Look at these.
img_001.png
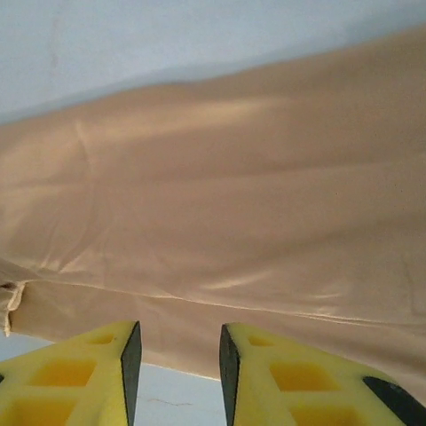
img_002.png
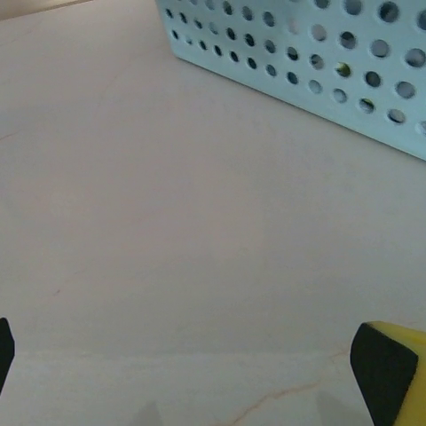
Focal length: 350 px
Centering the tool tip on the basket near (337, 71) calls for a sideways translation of 0.080 m to the right.
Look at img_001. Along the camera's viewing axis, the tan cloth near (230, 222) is 0.192 m out.
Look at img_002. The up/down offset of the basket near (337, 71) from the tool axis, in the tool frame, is 0.057 m up.
